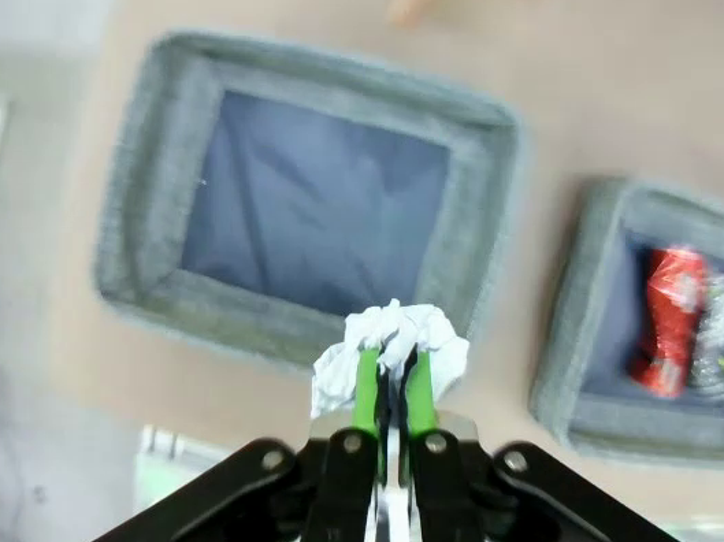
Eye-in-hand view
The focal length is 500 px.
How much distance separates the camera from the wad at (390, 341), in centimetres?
Depth: 14.8cm.
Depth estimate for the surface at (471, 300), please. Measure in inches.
The depth is 13.8in.
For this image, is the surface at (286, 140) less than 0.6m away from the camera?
yes
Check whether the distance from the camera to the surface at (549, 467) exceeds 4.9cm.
yes
